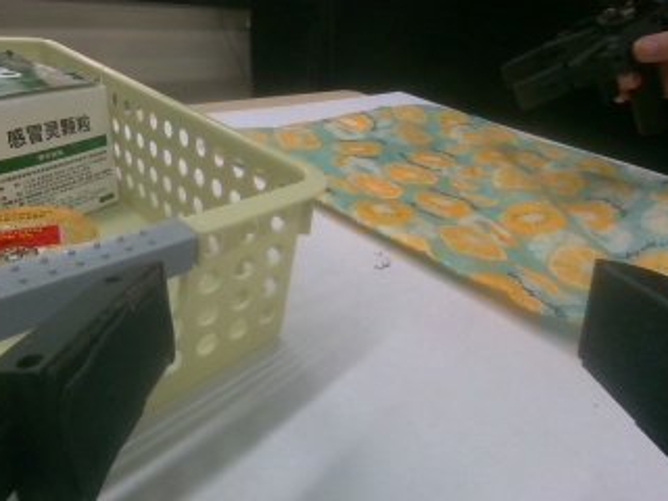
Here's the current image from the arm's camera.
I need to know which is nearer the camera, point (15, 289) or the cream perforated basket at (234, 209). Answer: Point (15, 289)
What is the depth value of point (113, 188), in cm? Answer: 29 centimeters
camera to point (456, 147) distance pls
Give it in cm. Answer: 48 centimeters
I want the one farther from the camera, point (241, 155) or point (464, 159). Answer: Point (464, 159)
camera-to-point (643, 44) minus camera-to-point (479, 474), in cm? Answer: 17 centimeters
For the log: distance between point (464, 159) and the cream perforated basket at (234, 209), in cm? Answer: 36 centimeters
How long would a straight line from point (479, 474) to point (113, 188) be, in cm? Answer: 26 centimeters
